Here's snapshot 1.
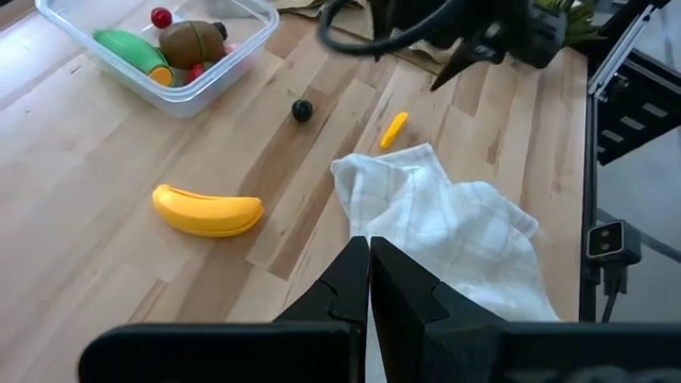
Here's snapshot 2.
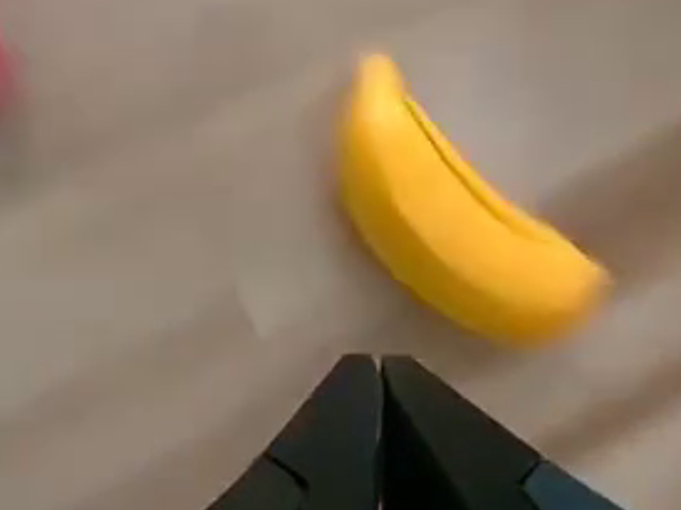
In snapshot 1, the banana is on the left.
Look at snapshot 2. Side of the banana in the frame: right.
